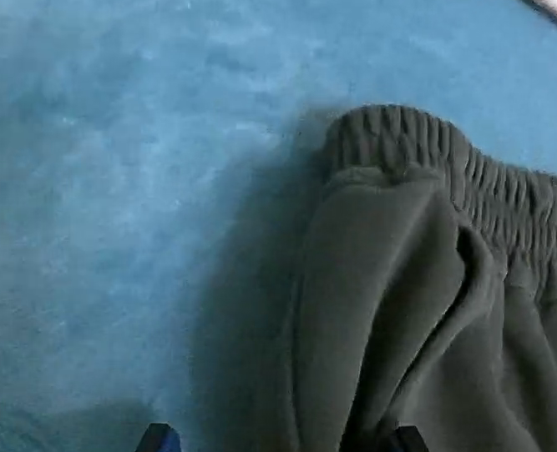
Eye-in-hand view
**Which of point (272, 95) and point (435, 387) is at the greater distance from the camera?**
Point (272, 95) is the more distant one.

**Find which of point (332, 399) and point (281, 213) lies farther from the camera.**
Point (281, 213) is further away.

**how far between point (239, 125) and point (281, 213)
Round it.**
Around 3cm.

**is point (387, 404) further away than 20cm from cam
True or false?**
False

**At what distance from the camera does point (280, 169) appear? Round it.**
Looks like 16cm.

